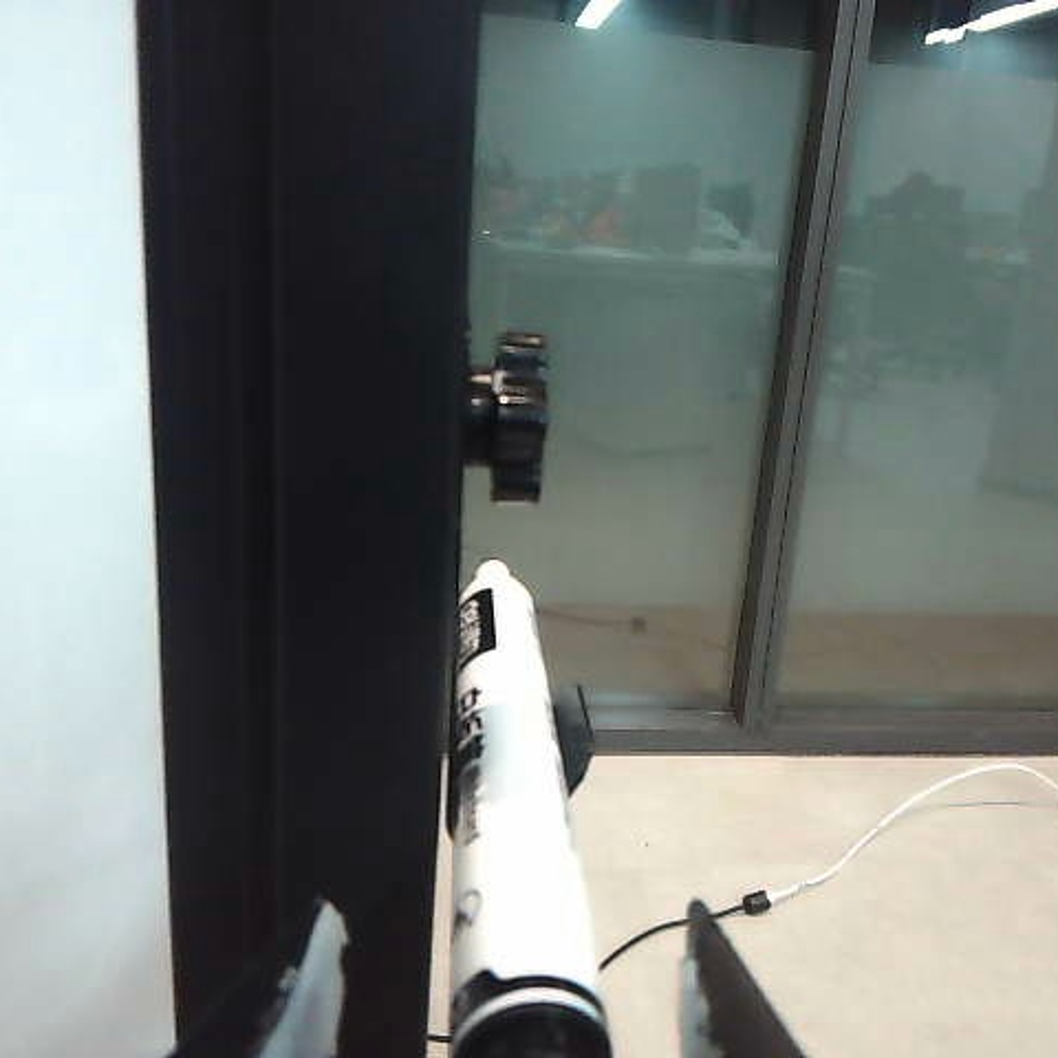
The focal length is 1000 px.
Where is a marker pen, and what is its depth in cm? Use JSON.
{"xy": [512, 827], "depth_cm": 11.7}
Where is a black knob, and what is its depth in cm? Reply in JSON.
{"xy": [512, 413], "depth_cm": 12.3}
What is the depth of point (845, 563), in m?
1.72
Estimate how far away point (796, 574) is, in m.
1.71
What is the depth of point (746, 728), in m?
1.78
